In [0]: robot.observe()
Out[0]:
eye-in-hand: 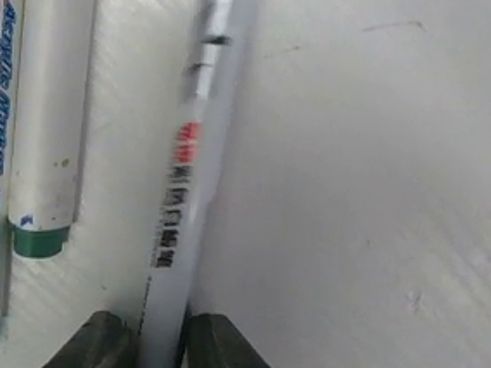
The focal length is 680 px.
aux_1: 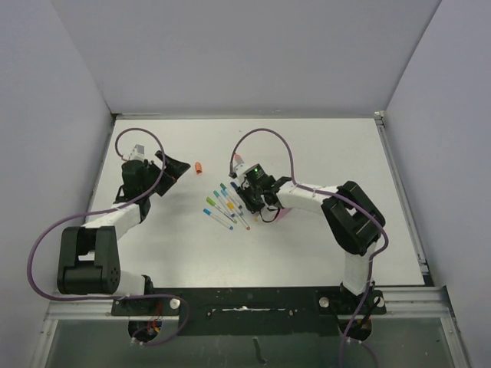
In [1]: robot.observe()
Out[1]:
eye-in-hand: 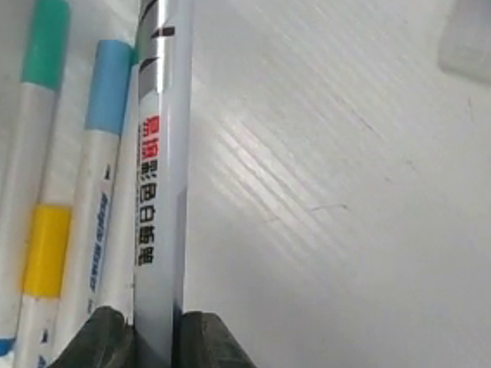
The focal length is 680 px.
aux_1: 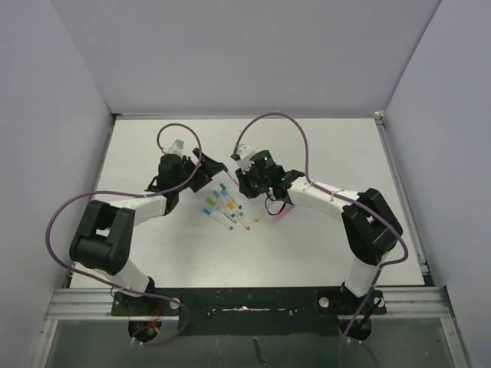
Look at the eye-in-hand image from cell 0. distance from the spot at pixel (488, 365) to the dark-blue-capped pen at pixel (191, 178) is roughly 3.2 inches
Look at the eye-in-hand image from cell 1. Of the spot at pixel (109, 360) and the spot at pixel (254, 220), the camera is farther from the spot at pixel (254, 220).
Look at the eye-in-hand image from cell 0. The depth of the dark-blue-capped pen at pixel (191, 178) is 5.2 inches.
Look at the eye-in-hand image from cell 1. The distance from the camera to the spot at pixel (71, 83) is 9.1 inches.
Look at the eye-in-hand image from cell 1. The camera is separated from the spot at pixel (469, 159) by 9.2 inches.
